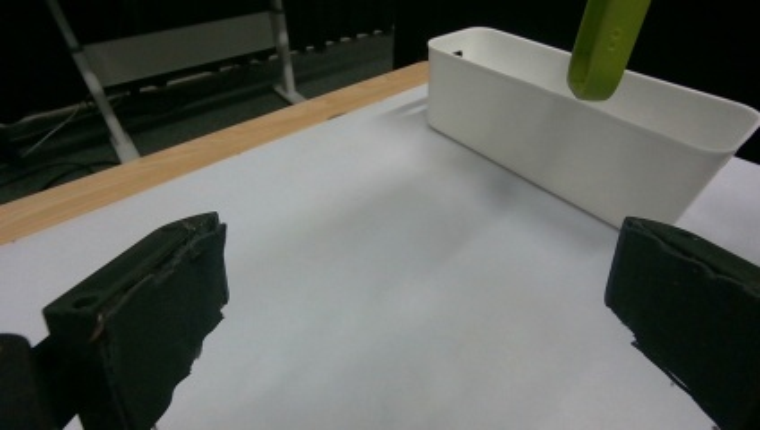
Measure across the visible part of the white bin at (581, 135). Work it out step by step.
Physical size ≈ 25.7 cm
Opposite edges: (429, 90), (712, 175)
Apparent size = √((712 - 429)² + (175 - 90)²) = 295 px
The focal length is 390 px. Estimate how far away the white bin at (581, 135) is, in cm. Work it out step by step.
Distance = focal length · physical size / apparent size = 390 · 25.7 / 295 = 34.0 cm
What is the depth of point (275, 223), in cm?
33.6
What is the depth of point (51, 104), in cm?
174.7
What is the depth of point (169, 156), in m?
0.447
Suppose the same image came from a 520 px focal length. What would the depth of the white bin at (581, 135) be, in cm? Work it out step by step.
Distance = focal length · physical size / apparent size = 520 · 25.7 / 295 = 45.3 cm
